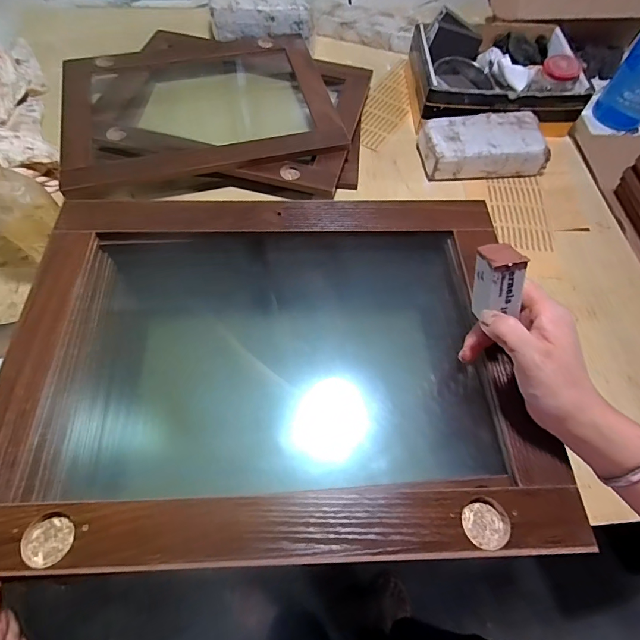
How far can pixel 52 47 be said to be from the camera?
3.028ft

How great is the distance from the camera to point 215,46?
2.699ft

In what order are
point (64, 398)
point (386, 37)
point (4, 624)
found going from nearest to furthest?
point (4, 624)
point (64, 398)
point (386, 37)

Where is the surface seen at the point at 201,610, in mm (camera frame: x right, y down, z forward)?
(-344, 842, 1128)

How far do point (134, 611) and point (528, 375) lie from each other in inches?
53.72

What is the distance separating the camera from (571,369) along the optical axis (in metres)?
0.28

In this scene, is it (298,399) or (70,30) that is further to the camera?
(70,30)

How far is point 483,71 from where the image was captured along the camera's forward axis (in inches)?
30.65

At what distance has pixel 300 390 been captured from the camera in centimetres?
61.1

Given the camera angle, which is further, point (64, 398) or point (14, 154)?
point (14, 154)

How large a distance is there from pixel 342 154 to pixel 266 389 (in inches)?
16.64

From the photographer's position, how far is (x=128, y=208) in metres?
0.42

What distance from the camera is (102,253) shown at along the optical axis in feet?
1.38

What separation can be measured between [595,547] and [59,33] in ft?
4.50

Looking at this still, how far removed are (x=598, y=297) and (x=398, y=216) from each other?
15.41 inches

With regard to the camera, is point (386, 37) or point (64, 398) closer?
point (64, 398)

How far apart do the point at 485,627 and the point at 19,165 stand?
5.324 ft

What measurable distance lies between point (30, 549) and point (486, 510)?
33.8cm

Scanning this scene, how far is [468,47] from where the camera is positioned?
0.77 metres

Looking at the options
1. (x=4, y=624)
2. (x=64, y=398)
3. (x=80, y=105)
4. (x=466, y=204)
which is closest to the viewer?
(x=4, y=624)

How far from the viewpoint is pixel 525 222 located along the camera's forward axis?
0.69m

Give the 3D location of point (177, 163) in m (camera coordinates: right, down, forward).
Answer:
(-0.243, -0.267, 0.664)

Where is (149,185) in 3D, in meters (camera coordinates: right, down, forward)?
(-0.297, -0.234, 0.679)
